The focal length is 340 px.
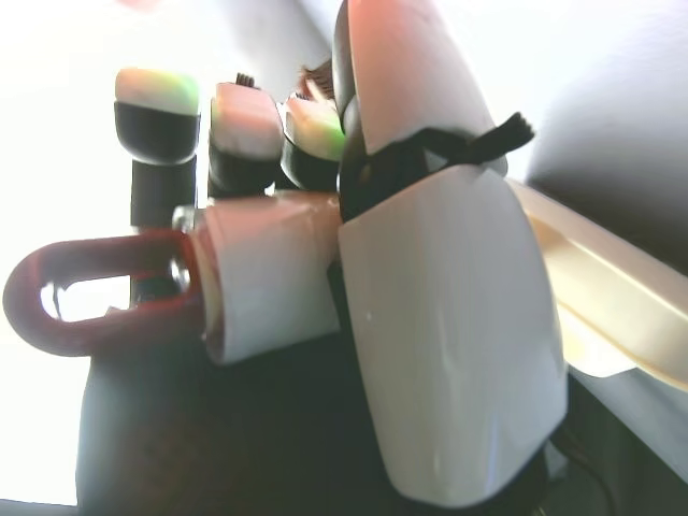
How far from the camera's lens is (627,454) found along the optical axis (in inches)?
23.97

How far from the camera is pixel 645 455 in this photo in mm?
591
